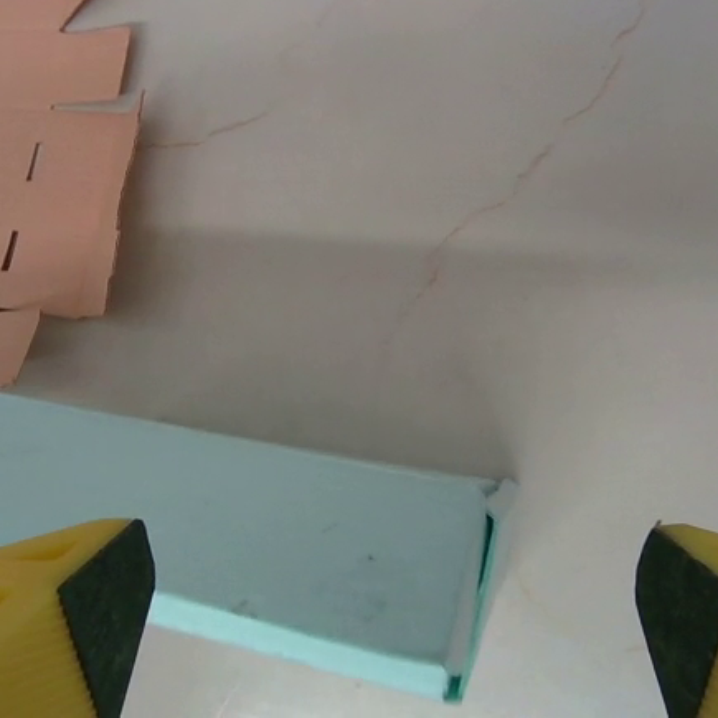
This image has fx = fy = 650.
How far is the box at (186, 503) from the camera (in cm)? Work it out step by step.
Actual size ~ 4.5 cm
Endpoints: (166, 628), (199, 431)
Size in pixels = sqrt((199 - 166)**2 + (628 - 431)**2) = 200 px
Distance = focal length * actual size / size in pixels = 650 * 4.5 / 200 = 14.6 cm
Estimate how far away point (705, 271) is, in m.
0.232
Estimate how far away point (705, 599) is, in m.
0.076
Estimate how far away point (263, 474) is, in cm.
15.3
